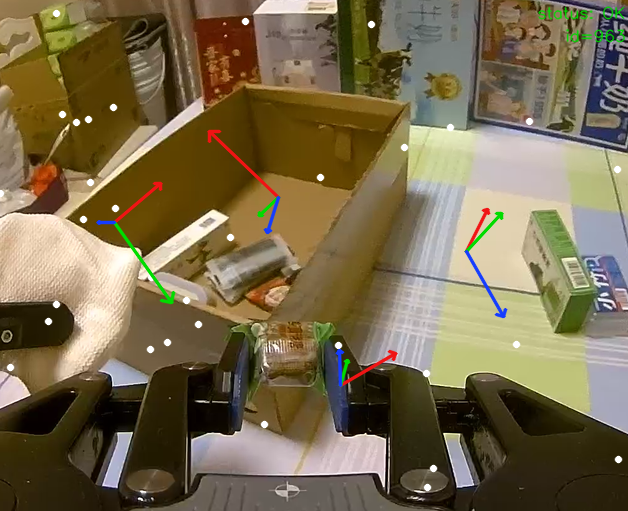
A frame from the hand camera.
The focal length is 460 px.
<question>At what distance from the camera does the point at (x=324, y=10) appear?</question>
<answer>Its depth is about 63.2 centimetres.</answer>
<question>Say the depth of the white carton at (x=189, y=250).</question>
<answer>Approximately 45.8 centimetres.</answer>
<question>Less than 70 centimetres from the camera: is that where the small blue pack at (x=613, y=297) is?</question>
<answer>Yes.</answer>
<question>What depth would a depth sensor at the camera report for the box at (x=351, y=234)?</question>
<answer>Its depth is about 36.9 centimetres.</answer>
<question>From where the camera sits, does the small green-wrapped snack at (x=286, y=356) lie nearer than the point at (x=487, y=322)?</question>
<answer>Yes.</answer>
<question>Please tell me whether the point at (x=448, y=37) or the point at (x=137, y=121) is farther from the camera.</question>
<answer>The point at (x=137, y=121) is deeper.</answer>
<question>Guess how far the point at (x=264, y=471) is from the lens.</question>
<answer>Approximately 31.8 centimetres.</answer>
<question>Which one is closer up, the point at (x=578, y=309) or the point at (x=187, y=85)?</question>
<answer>The point at (x=578, y=309) is closer.</answer>
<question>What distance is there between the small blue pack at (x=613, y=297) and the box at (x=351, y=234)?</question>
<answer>It comes to 26.5 centimetres.</answer>
